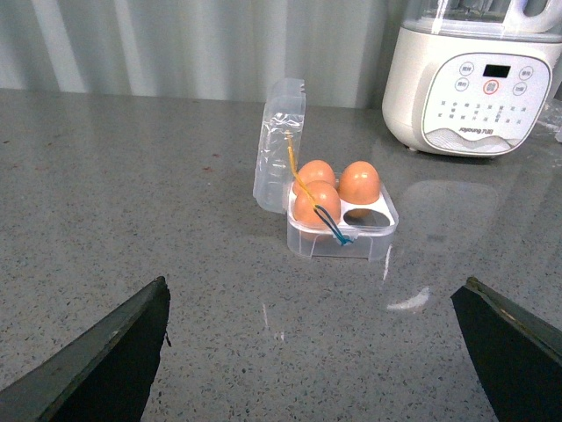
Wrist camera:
Ranking the spot at pixel (169,317) and the spot at pixel (189,135) by depth, the farther comes out as the spot at pixel (189,135).
The spot at pixel (365,289) lies at roughly 29.0 cm from the camera.
Measured from the camera, the spot at pixel (157,127) is 59.3 cm away.
The spot at pixel (190,144) is at a depth of 53.5 cm.
Relative to the camera, the spot at pixel (408,326) sits at a depth of 25.9 cm.
The range from the camera to the spot at pixel (555,204) is 43.3 cm.
